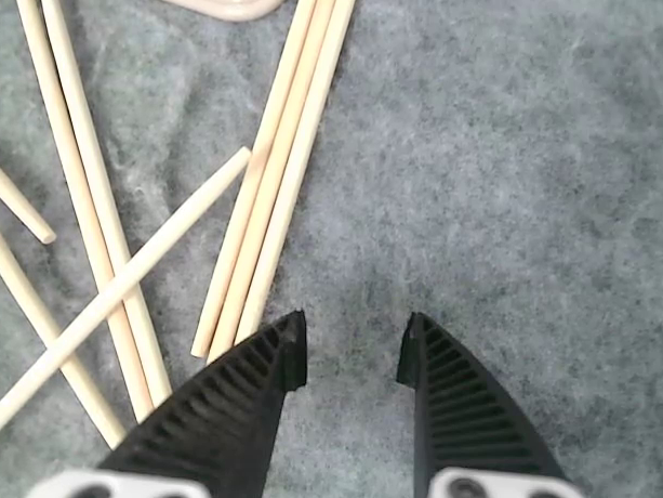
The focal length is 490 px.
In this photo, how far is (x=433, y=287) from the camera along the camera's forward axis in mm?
137

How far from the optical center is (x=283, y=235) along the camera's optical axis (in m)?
0.141

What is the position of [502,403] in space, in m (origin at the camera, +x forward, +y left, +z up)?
(0.095, -0.034, -0.030)

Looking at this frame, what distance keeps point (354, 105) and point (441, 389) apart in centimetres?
8.6

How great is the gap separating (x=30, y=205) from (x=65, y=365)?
0.052 metres

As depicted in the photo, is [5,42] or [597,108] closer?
[597,108]

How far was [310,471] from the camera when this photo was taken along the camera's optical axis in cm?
13.6

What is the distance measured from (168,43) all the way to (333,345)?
107 millimetres

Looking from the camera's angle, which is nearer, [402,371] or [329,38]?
[402,371]

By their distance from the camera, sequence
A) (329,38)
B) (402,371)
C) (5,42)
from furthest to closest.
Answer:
1. (5,42)
2. (329,38)
3. (402,371)

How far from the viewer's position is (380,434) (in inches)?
5.29

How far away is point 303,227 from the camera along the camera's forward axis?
0.144 meters

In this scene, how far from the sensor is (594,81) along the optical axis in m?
0.136

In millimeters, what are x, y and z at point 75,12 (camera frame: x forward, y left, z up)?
(163, 84, 78)

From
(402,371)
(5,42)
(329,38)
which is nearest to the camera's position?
(402,371)

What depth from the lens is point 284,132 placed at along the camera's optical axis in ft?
0.473

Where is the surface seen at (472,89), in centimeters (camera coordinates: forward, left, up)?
(14.1, -4.1, 4.6)

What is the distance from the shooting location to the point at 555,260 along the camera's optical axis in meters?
0.133

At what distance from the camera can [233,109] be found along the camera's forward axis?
0.150 m

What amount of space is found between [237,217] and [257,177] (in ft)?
0.044

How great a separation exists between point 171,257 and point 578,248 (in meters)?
0.117

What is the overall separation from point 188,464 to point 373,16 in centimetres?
13.0

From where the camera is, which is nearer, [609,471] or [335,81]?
[609,471]
